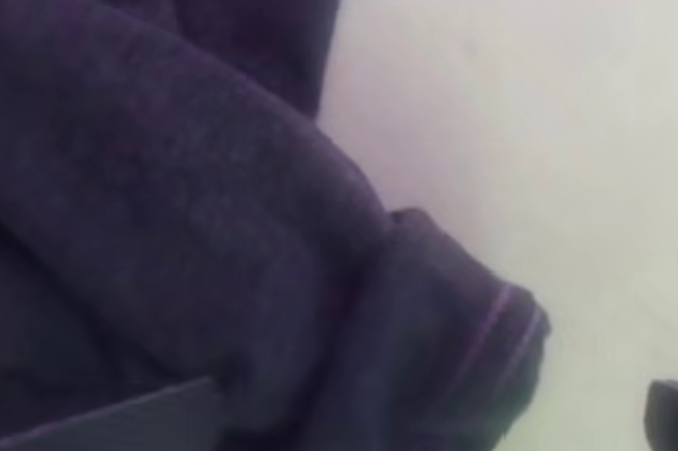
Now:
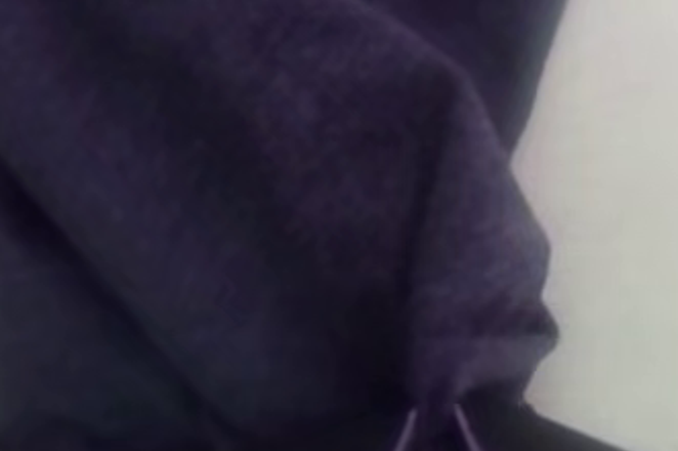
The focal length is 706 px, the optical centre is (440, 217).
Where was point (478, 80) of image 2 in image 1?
[278, 80]
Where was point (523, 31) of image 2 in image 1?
[305, 41]
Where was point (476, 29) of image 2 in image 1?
[273, 45]
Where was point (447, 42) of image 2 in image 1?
[255, 57]
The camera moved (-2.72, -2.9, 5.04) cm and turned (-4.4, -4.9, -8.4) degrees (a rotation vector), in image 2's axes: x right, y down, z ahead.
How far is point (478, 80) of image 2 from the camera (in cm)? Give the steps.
In image 1: (278, 80)
Lens distortion: small
With the camera's turn undone = (278, 80) rotated by (4.4, 4.9, 8.4) degrees = (364, 7)
Disparity in x = 364 − 478 = -114 px
Pixels from centre = 364 − 440 = -76 px
Depth = (focal length × move right − pixels from centre × move ahead) ÷ disparity = (706 × (-2.72) − (-76) × 5.04) ÷ (-114) = (-1920.32 − (-383.04)) ÷ (-114) = -1537.28 ÷ (-114) = 13.5 cm
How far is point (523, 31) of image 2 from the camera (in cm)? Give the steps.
In image 1: (305, 41)
Lens distortion: small
With the camera's turn undone = (305, 41) rotated by (4.4, 4.9, 8.4) degrees = (395, -29)
Disparity in x = 395 − 523 = -128 px
Pixels from centre = 395 − 440 = -45 px
Depth = (focal length × move right − pixels from centre × move ahead) ÷ disparity = (706 × (-2.72) − (-45) × 5.04) ÷ (-128) = (-1920.32 − (-226.8)) ÷ (-128) = -1693.52 ÷ (-128) = 13.2 cm
